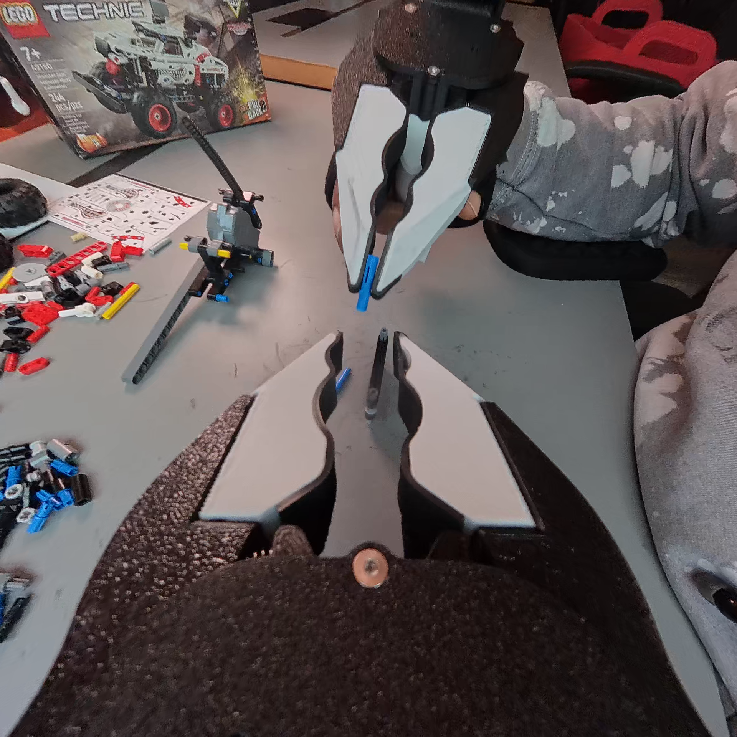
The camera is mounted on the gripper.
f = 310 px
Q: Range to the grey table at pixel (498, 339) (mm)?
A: 261 millimetres
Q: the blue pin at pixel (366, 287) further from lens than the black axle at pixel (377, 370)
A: No
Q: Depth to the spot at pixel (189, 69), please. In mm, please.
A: 389 millimetres
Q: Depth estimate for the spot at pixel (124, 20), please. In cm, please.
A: 33.3 centimetres
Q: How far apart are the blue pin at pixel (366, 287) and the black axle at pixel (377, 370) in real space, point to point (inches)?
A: 2.7 inches
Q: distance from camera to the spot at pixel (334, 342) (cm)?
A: 12.4 centimetres
